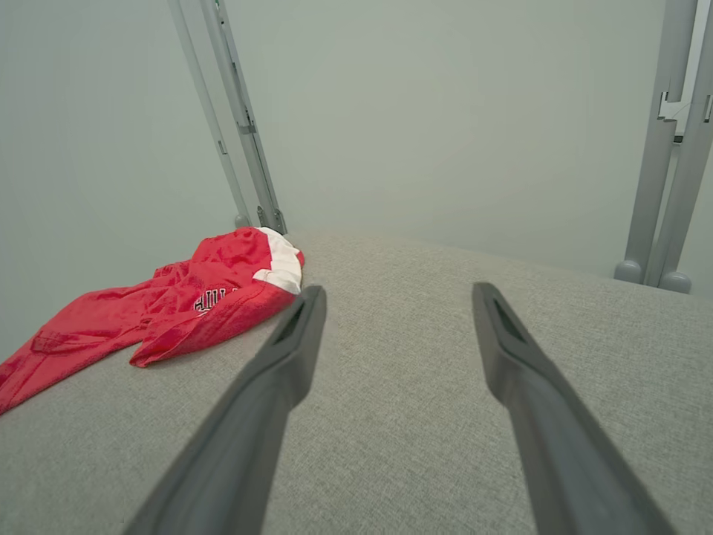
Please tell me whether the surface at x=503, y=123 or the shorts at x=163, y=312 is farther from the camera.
The surface at x=503, y=123 sits farther back.
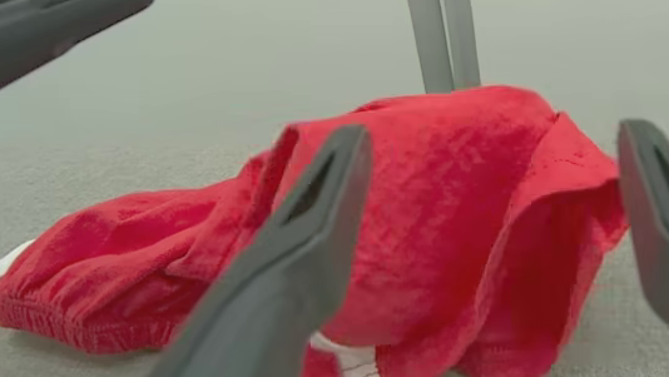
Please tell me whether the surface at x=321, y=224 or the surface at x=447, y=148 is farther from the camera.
The surface at x=447, y=148 sits farther back.
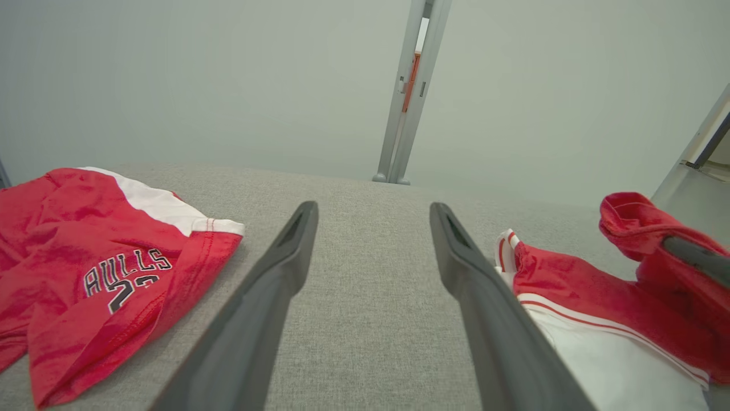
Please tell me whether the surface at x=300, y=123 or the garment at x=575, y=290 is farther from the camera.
The surface at x=300, y=123 sits farther back.
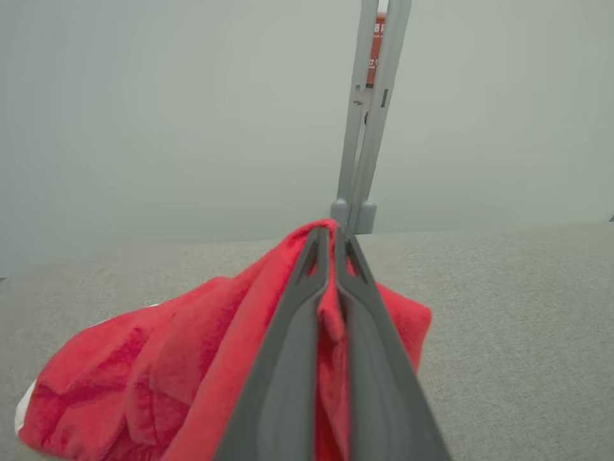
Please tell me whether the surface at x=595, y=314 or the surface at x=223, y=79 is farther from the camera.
The surface at x=223, y=79 sits farther back.
